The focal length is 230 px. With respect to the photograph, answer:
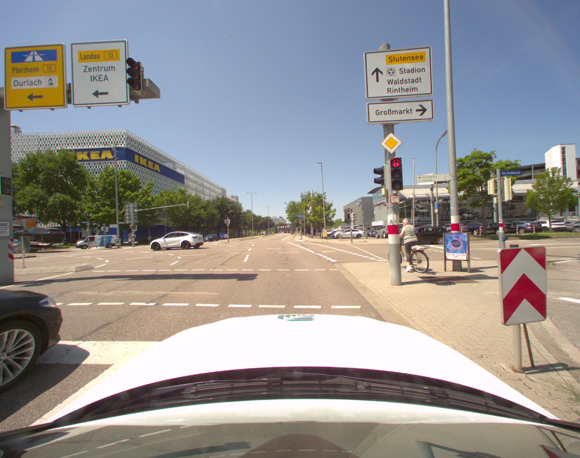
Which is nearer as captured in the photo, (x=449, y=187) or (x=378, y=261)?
(x=378, y=261)

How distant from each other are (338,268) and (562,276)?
6091mm

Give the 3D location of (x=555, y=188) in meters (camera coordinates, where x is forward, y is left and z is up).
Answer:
(22.71, -26.87, 4.00)

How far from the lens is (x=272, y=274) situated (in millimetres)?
7731

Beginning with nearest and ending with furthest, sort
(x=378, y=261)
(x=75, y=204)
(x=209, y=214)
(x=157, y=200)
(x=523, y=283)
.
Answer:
(x=523, y=283), (x=378, y=261), (x=75, y=204), (x=157, y=200), (x=209, y=214)

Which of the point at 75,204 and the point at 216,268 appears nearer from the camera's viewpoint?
the point at 216,268

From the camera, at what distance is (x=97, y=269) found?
9816 millimetres

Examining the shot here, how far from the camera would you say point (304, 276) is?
24.3ft

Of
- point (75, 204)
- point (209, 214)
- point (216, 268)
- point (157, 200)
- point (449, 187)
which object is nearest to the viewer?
point (216, 268)

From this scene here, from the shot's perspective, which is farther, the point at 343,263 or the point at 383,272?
the point at 343,263

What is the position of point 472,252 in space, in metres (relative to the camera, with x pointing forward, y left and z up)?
(12.15, -9.79, -1.22)

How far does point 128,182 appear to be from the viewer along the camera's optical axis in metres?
46.7

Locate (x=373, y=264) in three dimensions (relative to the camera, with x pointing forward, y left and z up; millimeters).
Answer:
(9046, -3330, -1403)

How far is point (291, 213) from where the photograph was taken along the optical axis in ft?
217

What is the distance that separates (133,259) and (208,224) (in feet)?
218

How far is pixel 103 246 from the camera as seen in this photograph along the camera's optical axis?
32964mm

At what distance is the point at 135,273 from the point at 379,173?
8.99 metres

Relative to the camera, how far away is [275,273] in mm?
7826

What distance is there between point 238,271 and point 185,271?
6.33 feet

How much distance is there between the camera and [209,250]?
58.8ft

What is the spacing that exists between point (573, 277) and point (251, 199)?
48.9m

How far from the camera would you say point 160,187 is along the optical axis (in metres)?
74.7

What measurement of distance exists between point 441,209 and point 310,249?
54.7 m
